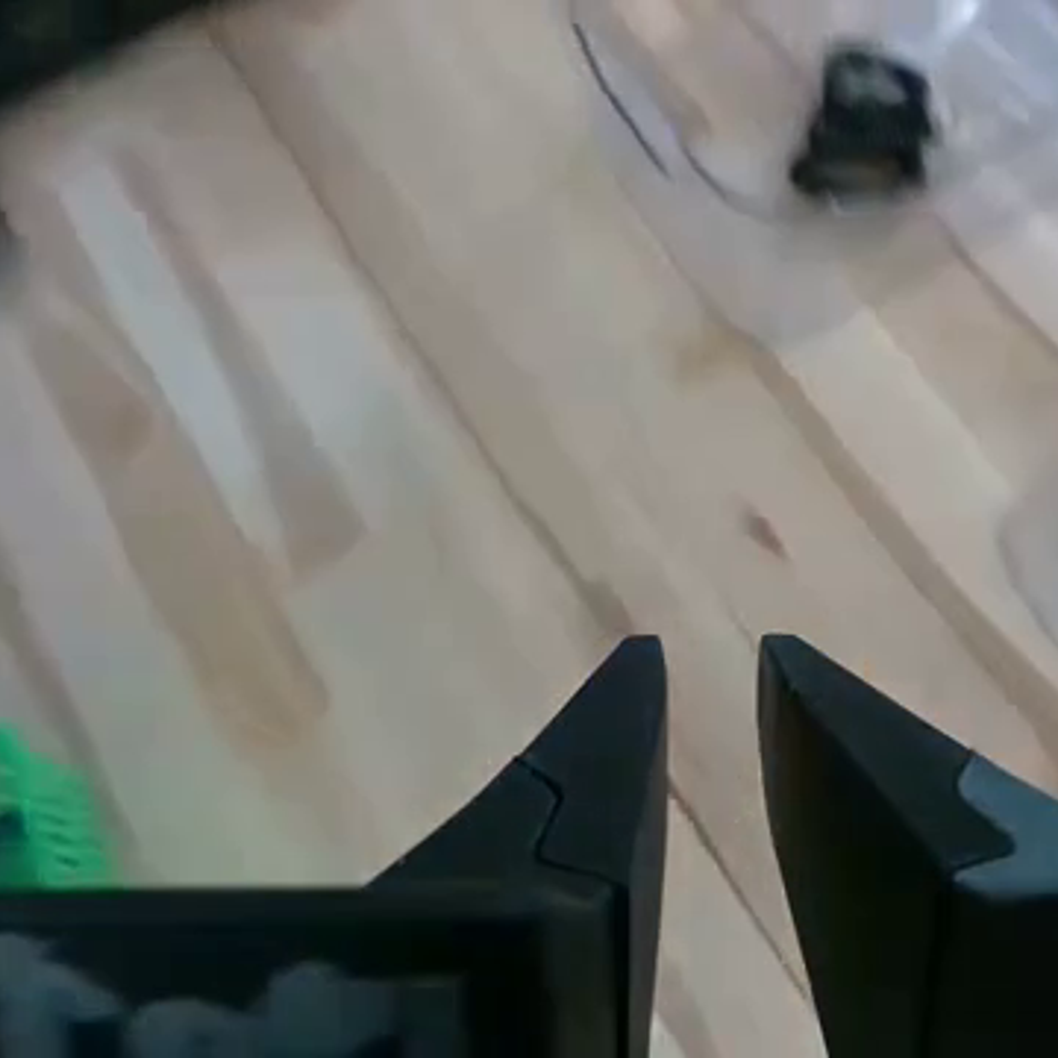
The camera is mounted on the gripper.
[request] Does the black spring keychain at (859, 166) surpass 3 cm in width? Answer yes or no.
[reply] Yes
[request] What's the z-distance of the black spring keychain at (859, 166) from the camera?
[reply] 40.4 cm
